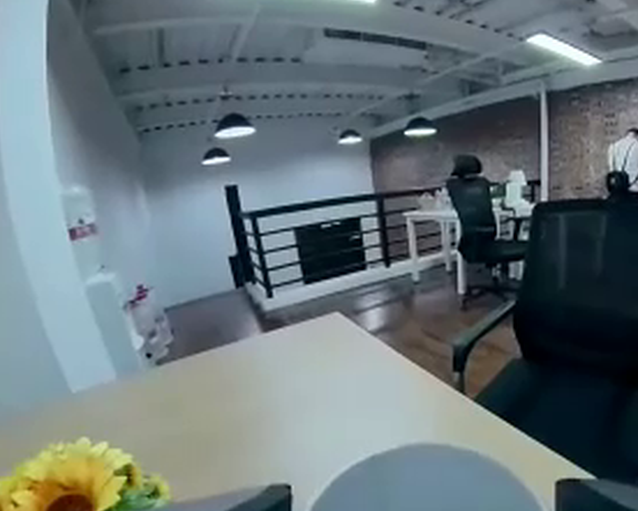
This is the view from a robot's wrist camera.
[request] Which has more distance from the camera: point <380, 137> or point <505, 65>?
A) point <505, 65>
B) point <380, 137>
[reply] B
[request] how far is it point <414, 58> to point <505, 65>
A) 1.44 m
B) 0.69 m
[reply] A
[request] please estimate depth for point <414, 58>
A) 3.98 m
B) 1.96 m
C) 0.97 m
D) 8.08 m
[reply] A
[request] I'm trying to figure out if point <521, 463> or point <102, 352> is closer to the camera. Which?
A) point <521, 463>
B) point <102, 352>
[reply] A
